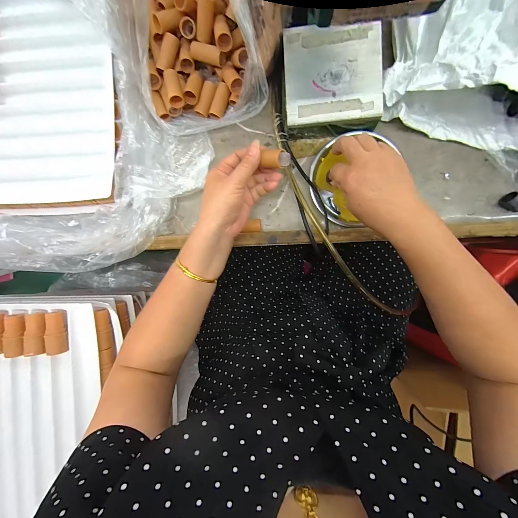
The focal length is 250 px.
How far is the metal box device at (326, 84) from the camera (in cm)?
33.3
